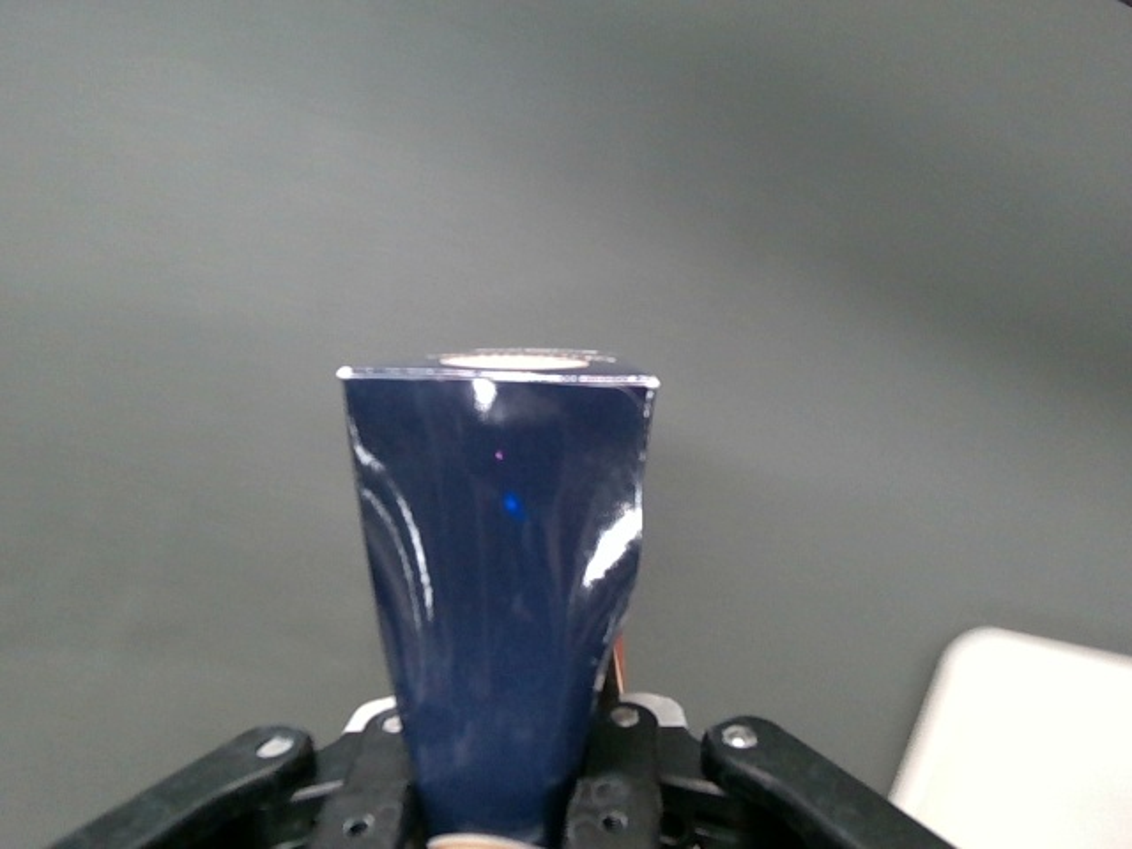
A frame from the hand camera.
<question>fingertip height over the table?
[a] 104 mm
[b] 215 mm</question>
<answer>b</answer>
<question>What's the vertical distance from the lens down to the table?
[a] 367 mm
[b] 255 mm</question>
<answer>a</answer>
